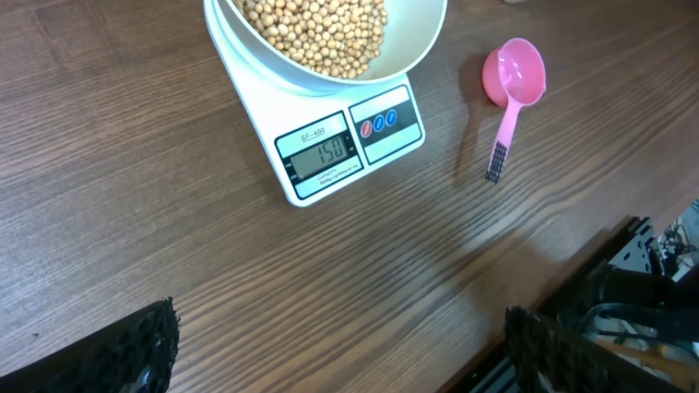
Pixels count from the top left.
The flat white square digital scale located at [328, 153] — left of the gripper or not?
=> Yes.
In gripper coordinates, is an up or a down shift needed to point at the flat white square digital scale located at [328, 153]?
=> down
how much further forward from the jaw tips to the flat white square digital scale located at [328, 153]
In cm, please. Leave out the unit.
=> 21.7
